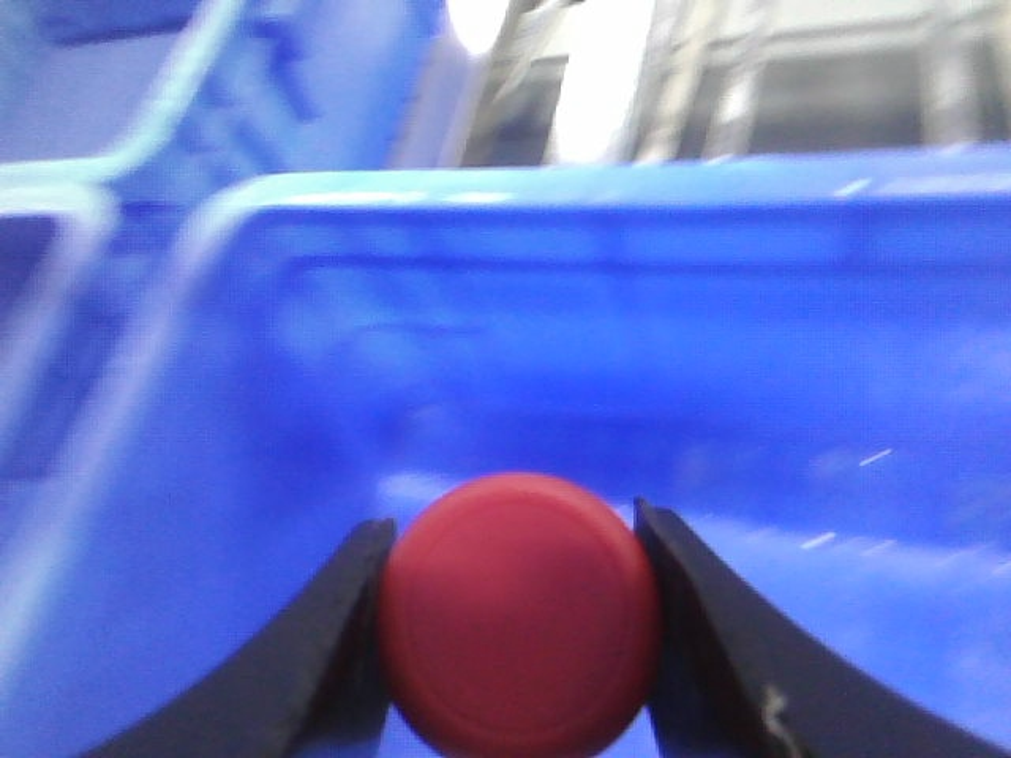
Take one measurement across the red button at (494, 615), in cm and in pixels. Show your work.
Actual size ≈ 3.5 cm
Opposite edges: (379, 615), (659, 615)
Size in the image = 659 − 379 = 280 px
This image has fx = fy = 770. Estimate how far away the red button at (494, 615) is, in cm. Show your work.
Distance from the camera = focal length × actual size / size in the image = 770 × 3.5 / 280 = 9.6 cm
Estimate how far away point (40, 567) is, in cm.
21.2
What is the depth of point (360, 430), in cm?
34.7
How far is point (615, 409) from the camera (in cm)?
33.4
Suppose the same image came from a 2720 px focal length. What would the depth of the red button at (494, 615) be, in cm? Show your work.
Distance from the camera = focal length × actual size / size in the image = 2720 × 3.5 / 280 = 34.0 cm
